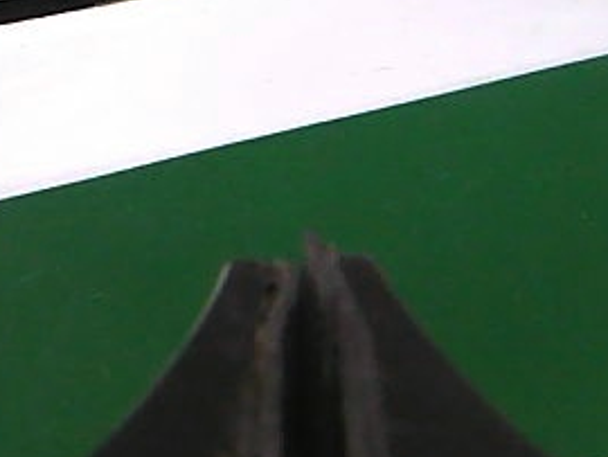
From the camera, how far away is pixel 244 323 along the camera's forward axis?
9.9cm

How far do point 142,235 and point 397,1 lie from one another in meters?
0.237

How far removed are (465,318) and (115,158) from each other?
0.668ft

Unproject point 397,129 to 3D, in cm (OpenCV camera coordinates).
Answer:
(3.4, -3.5, 39.4)

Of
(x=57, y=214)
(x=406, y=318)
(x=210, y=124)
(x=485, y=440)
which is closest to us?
(x=485, y=440)

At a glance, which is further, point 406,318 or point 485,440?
point 406,318

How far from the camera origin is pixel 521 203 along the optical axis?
36.9 cm

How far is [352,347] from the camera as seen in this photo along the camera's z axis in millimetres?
95

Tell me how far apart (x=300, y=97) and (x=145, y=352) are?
198 millimetres

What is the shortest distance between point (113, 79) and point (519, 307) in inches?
9.98

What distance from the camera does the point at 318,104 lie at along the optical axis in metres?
0.502

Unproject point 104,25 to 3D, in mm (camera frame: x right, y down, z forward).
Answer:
(-100, -101, 546)

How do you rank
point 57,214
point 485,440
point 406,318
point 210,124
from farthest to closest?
point 210,124, point 57,214, point 406,318, point 485,440

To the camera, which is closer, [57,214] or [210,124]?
[57,214]

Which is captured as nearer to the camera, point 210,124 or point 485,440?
point 485,440

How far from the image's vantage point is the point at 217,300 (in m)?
0.103

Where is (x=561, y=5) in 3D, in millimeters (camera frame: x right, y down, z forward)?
(128, -110, 540)

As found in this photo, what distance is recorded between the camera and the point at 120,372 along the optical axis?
33.6 centimetres

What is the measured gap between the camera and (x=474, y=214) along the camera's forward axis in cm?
36.7

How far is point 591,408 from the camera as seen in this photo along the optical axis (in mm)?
320

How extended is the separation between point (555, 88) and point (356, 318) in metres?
0.321

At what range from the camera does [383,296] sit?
0.341ft
